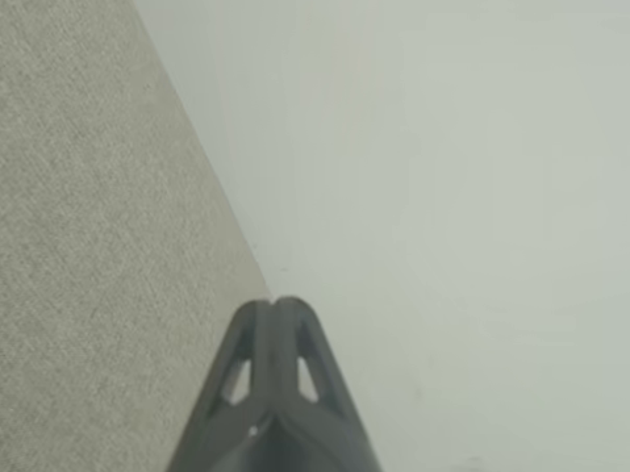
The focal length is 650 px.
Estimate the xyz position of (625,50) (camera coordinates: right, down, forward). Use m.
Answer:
(0.276, -0.166, 0.589)

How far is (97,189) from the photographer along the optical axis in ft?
0.92

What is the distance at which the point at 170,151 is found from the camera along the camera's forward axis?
0.38 metres

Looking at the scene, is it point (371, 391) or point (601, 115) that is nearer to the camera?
point (601, 115)

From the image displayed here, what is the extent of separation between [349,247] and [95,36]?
0.43m

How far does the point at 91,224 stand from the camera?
0.27 m

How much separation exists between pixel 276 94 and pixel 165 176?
285 millimetres

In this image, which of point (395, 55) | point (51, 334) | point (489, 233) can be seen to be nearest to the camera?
point (51, 334)

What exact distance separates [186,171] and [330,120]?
267 mm

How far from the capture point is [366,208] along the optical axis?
0.68 metres

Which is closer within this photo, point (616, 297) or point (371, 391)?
point (616, 297)

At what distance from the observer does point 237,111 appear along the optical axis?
0.63 meters

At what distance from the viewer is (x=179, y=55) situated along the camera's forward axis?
0.60m

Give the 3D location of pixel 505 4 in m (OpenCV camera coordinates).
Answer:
(0.163, -0.200, 0.570)

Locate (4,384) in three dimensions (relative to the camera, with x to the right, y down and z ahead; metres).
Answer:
(-0.099, 0.047, 0.199)

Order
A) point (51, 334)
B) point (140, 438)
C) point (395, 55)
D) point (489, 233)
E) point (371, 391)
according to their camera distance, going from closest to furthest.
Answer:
point (51, 334) < point (140, 438) < point (395, 55) < point (489, 233) < point (371, 391)

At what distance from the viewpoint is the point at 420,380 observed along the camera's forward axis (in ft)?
2.67

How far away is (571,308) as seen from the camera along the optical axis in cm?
74.6

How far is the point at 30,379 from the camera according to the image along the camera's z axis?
0.21m

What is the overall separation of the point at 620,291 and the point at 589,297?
33 millimetres

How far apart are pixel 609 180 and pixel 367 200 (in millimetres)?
243

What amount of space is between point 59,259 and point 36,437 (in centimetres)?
6.8

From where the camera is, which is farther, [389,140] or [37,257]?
[389,140]
